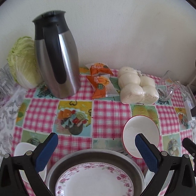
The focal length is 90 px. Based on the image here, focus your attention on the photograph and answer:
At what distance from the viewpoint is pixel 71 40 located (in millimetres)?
199

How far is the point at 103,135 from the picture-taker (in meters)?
0.251

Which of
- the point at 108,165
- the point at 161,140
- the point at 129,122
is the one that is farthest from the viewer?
the point at 161,140

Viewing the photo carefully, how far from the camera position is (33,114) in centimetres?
26.5

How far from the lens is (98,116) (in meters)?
0.282

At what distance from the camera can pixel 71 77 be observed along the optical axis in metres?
0.265

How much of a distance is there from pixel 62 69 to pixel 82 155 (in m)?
0.186

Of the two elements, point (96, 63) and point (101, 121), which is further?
point (96, 63)

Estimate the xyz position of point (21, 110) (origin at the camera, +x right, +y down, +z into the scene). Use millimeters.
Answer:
(-298, 40, 268)

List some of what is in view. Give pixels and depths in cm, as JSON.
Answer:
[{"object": "metal tray", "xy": [133, 163], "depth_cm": 16.2}, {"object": "flowered plate", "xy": [94, 179], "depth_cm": 15.7}]

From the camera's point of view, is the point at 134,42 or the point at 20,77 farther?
the point at 134,42

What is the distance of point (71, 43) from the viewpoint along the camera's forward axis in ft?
0.668

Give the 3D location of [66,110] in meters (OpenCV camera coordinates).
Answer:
(-0.100, 0.039, 0.287)

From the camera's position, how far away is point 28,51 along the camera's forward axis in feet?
0.633

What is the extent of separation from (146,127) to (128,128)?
0.058 metres

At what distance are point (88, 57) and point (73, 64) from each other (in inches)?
7.21

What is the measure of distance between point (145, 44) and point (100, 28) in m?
0.208

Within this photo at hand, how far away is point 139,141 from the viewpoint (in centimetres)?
9.0
